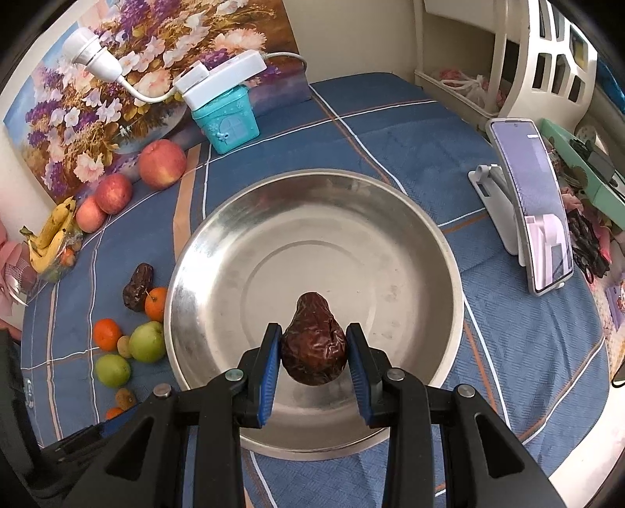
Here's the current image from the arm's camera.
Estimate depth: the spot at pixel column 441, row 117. 26.6 centimetres
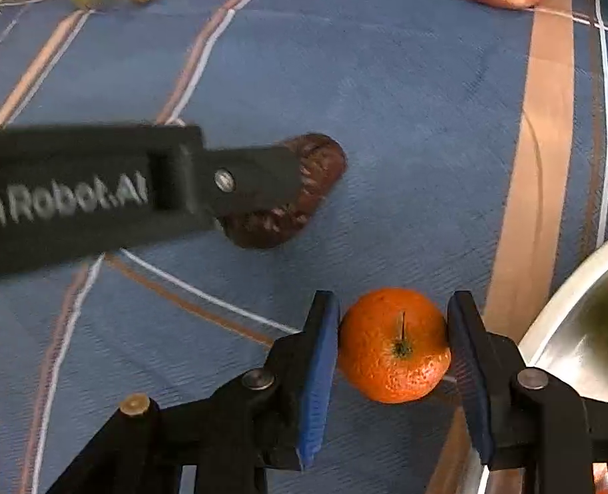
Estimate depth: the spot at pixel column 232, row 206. 11.0 centimetres
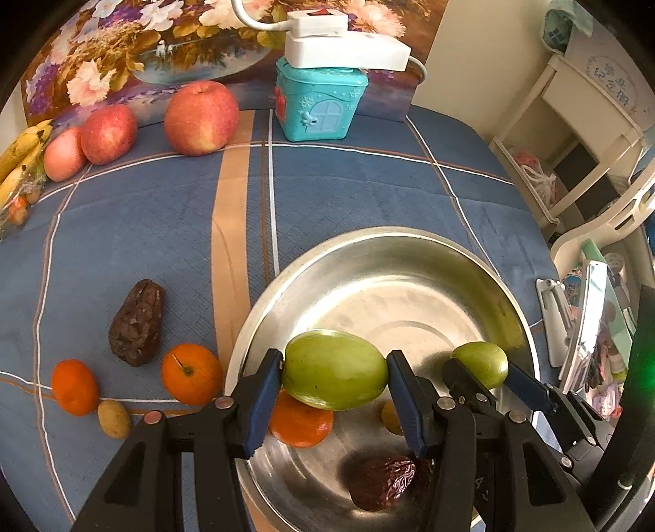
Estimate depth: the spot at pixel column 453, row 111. 34.6 centimetres
